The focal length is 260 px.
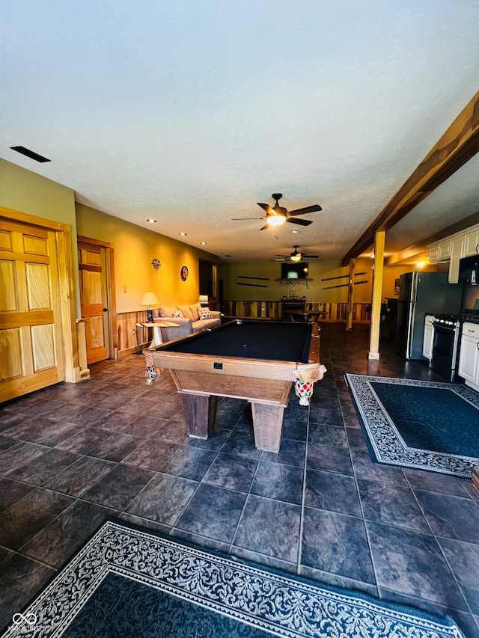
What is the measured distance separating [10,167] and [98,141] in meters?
1.27

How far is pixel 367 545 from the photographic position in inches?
54.2

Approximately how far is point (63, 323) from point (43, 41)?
3.05m

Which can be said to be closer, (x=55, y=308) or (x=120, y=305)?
(x=55, y=308)

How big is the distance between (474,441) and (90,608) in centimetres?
299

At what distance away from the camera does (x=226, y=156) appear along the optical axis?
2.71m

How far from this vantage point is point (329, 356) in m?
5.38

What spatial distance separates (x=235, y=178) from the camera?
3.23 m

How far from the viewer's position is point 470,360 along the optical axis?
139 inches

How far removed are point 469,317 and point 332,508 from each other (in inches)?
143

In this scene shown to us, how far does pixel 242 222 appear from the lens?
522 cm

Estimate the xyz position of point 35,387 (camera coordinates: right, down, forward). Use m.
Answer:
(-2.66, 0.89, 3.40)

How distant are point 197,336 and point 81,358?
2.21 meters

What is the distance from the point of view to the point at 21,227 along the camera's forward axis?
3.15 m

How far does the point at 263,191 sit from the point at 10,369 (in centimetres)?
392

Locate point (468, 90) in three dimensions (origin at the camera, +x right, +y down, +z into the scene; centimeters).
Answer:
(155, -154, 176)

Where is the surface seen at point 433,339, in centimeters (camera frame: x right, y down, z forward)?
(335, 36, 451)

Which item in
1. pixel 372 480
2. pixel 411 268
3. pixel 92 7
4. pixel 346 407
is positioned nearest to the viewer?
pixel 92 7

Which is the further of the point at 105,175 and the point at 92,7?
the point at 105,175

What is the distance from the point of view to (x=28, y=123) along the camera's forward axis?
2.19m

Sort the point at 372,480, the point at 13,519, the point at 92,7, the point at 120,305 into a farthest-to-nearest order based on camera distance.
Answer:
the point at 120,305 > the point at 372,480 > the point at 13,519 > the point at 92,7

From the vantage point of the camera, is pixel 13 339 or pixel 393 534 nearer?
pixel 393 534

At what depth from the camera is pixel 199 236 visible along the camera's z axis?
6574 mm
